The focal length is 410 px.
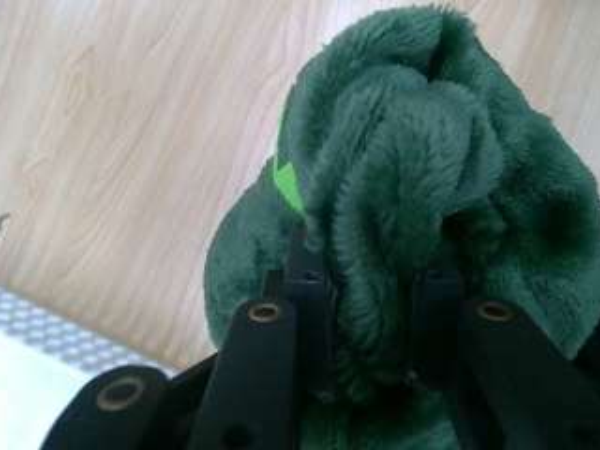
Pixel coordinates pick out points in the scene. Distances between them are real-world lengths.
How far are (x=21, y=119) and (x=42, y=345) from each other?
0.198m

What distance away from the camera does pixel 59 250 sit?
331 millimetres

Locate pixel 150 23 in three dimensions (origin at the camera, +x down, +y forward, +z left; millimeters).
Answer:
(-163, 332, 120)

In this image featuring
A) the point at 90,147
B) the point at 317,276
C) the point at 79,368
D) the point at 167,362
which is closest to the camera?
the point at 317,276

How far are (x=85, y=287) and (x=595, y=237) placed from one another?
1.106 ft

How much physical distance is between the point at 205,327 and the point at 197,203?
0.094 m

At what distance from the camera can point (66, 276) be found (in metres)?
0.328

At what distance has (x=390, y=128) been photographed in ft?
0.251

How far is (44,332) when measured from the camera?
0.276m

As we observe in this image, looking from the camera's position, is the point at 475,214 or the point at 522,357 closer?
the point at 522,357

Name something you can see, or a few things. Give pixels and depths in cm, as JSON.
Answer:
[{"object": "green fleece cloth", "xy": [415, 177], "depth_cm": 7.6}]

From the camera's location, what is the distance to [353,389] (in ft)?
0.276

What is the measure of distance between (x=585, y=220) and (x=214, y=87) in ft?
0.943

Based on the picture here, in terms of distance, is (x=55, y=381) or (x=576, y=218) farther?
(x=55, y=381)

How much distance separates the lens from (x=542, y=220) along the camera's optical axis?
89 mm

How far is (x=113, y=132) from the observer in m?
0.330

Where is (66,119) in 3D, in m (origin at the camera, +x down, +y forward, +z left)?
(-0.086, 0.337, 0.190)

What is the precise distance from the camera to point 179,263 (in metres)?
0.315
